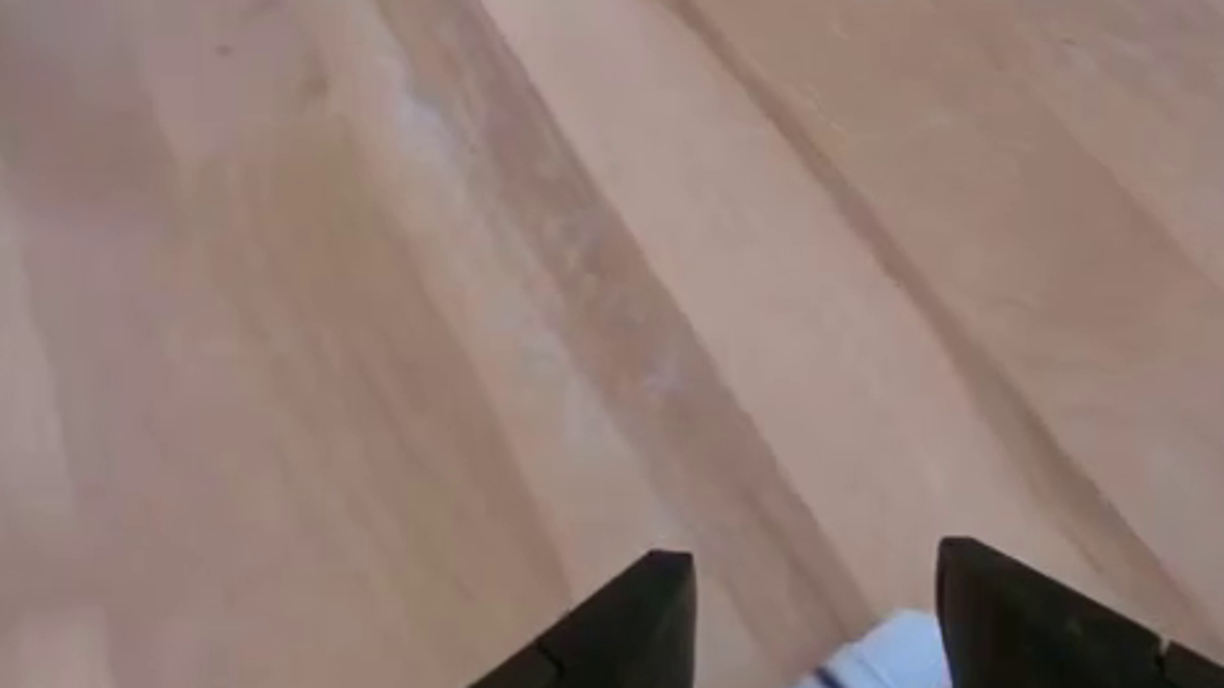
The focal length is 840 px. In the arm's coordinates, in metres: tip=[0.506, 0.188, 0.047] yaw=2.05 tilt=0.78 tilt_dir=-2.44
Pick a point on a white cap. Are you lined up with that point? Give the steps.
White cap: at (886, 668)
Going straight down, the gripper lands at: (851, 622)
Offset right in the picture ≈ 0.007 m
Offset up in the picture ≈ -0.009 m
Picture right, in the arm's axes = (cos(yaw), sin(yaw)) = (cos(2.05), sin(2.05)) = (-0.461, 0.887)
Picture up, in the arm's axes = (-sin(yaw), cos(yaw)) = (-0.887, -0.461)
Move = offset right * picture right + offset up * picture up = 0.007 * (-0.461, 0.887) + (-0.009) * (-0.887, -0.461) = (0.005, 0.010) m
Target = tip + move = (0.506, 0.188) + (0.005, 0.010) = (0.511, 0.198) m
Length of the move = sqrt(0.005^2 + 0.010^2) = 0.011 m
Lined up (within 0.02 m)? 0.011 < 0.02, so yes
